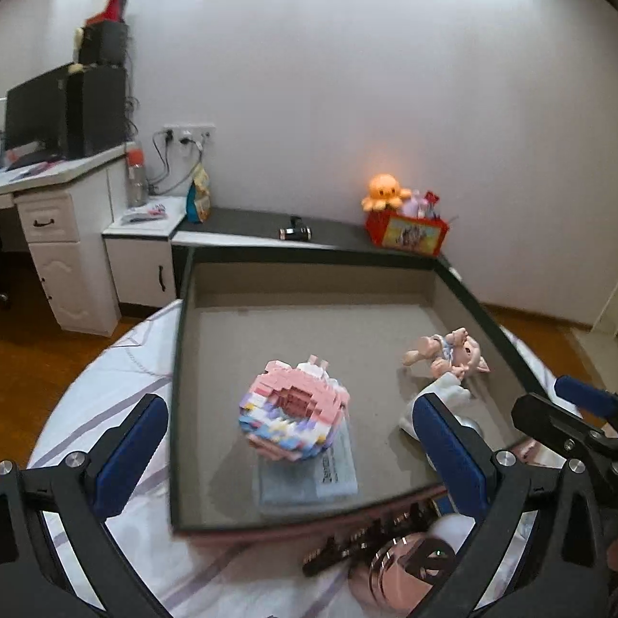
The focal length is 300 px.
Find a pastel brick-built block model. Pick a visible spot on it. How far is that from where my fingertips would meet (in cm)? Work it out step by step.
Where the fingertips would meet: at (287, 387), depth ≈ 13.1 cm
Pastel brick-built block model: at (291, 411), depth ≈ 14.3 cm
Ahead = object depth − fingertip depth = 14.3 − 13.1 = 1.2 cm
Right of the fingertips ≈ 0.2 cm
Down from the fingertips ≈ 1.6 cm
Straight-line distance = √(ahead² + right² + down²) = √(1.2² + 0.2² + 1.6²) = 2.0 cm
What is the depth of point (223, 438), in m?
0.182
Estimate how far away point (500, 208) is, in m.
1.227
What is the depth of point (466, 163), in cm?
110.8
